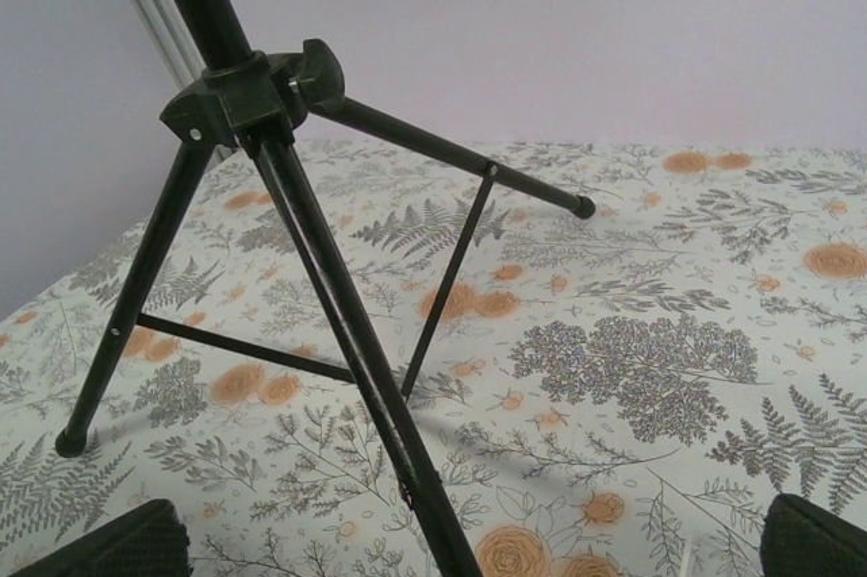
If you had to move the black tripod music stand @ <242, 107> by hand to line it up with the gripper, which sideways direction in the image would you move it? right
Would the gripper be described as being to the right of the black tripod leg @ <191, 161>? Yes.
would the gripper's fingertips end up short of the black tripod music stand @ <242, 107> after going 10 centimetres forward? Yes.
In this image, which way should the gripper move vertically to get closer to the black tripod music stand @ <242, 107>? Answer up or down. up
